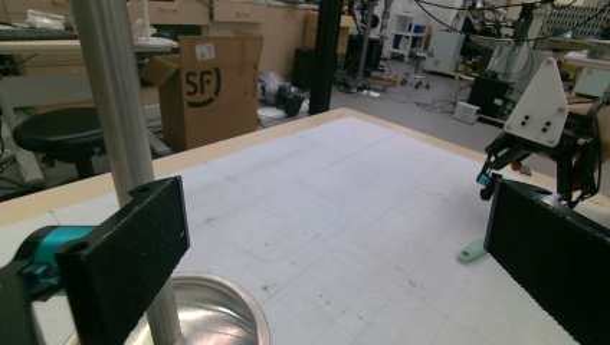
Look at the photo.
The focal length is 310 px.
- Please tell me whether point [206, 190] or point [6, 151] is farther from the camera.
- Point [6, 151].
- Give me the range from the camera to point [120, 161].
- 15.1 cm.
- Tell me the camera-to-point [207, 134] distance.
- 184.1 cm.
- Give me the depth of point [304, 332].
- 25.7 cm.
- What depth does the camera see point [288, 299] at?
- 28.4 cm.
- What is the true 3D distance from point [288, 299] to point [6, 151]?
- 199.3 cm.
